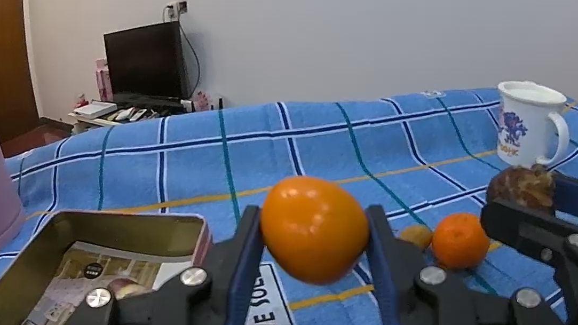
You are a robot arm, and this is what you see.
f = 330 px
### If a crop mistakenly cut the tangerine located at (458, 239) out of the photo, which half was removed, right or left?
Right.

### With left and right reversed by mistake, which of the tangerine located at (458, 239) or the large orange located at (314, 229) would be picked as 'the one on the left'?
The tangerine.

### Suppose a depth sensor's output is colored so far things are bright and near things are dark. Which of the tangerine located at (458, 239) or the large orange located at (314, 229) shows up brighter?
The tangerine.

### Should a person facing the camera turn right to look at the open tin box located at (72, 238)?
Yes.

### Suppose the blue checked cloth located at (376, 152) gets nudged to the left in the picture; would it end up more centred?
Yes.

